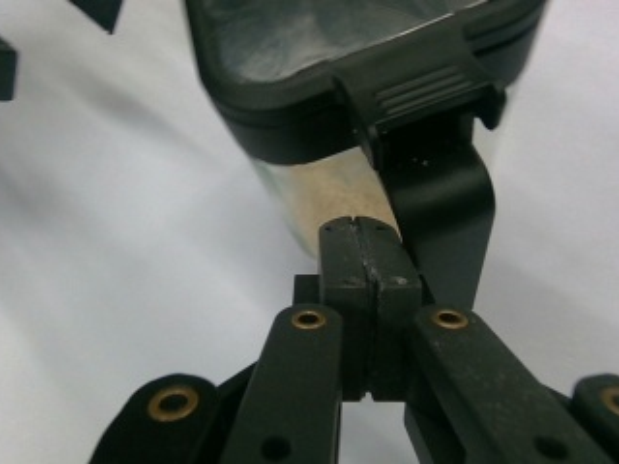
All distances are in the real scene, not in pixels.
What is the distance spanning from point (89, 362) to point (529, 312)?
15.9 centimetres

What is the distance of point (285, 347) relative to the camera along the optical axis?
64 millimetres

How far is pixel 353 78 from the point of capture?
83mm

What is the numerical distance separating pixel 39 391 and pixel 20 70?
198mm

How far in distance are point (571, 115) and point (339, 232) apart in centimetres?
12.5

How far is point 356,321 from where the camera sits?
0.249 ft

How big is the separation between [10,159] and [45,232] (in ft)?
0.20

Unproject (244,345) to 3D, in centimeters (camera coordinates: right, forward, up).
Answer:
(-2.3, 15.0, -4.0)

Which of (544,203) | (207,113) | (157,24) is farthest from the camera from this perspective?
(157,24)

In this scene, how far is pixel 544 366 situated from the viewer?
0.406 feet

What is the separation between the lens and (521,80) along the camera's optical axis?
171mm

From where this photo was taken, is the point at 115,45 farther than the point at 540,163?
Yes

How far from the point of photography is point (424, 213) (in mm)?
85

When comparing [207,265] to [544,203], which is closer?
[544,203]

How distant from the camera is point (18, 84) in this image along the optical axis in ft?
0.82

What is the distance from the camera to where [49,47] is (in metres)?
0.26

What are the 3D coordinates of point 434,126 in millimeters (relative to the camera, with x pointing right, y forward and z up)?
(24, 79, 20)

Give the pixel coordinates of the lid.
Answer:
(337,58)
